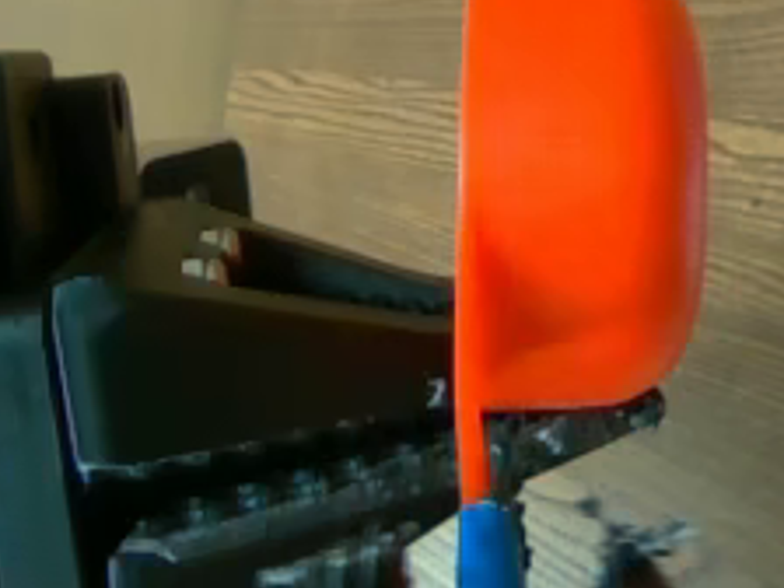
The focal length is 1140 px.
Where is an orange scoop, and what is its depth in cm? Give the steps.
Location: (582, 71)
Edge pixels: (460, 220), (702, 226)
Span in pixels = √((702 − 460)² + (226 − 220)²) = 242 px
Real span ≈ 3.0 cm
Distance from the camera = focal length × real span / span in pixels = 1140 × 3.0 / 242 = 14.1 cm
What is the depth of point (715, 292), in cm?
43.4
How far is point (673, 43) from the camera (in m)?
0.139
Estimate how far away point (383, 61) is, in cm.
65.6
